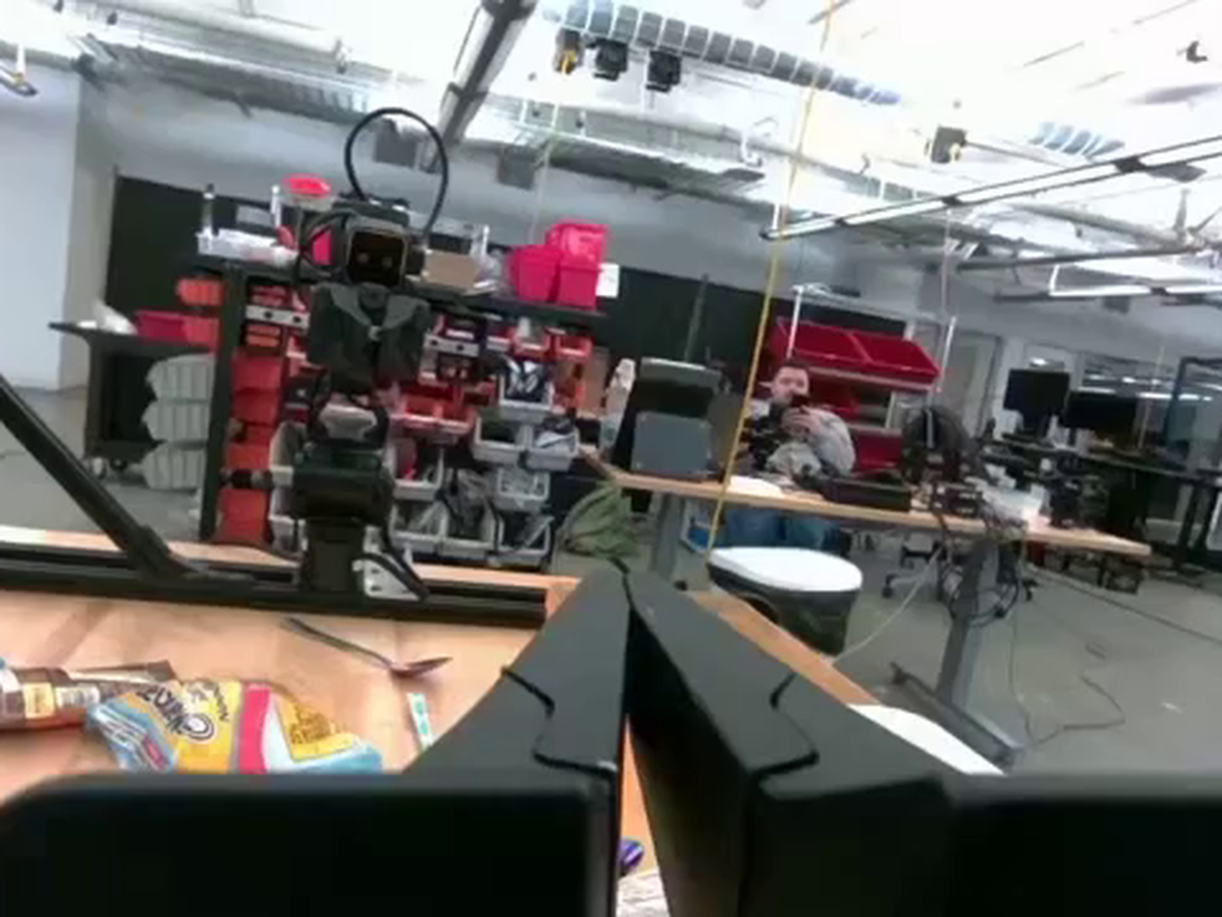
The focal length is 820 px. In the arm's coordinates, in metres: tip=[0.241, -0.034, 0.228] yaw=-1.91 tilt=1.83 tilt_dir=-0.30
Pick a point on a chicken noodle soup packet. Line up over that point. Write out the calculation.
Chicken noodle soup packet: pixel (204, 727)
Going straight down, the gripper lands: below the picture
Error right in the picture ≈ -0.161 m
Error up in the picture ≈ 0.309 m
Picture right, in the arm's axes = (cos(yaw), sin(yaw)) = (cos(-1.91), sin(-1.91)) = (-0.333, -0.943)
Picture up, in the arm's axes = (-sin(yaw), cos(yaw)) = (0.943, -0.333)
Move = error right * picture right + error up * picture up = -0.161 * (-0.333, -0.943) + 0.309 * (0.943, -0.333) = (0.345, 0.049) m
Target = tip + move = (0.241, -0.034) + (0.345, 0.049) = (0.586, 0.015) m
Distance to move = sqrt(0.345^2 + 0.049^2) = 0.348 m
Lined up before the move (within 0.02 m)? 0.348 >= 0.02, so no
